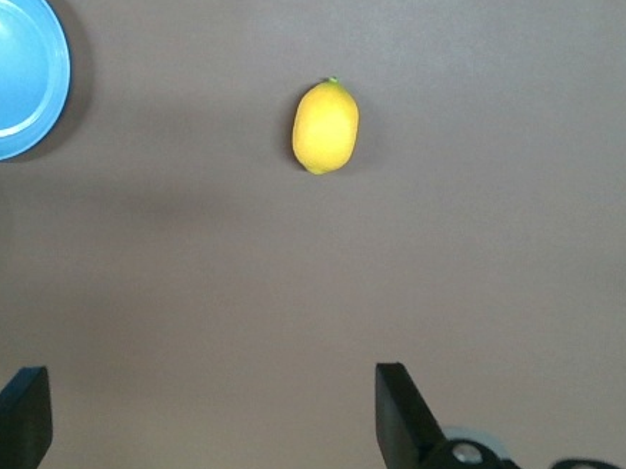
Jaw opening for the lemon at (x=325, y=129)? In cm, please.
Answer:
Roughly 6.0 cm.
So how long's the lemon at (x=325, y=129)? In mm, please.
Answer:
Roughly 91 mm.
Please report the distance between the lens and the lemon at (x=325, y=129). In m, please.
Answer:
Roughly 0.507 m.
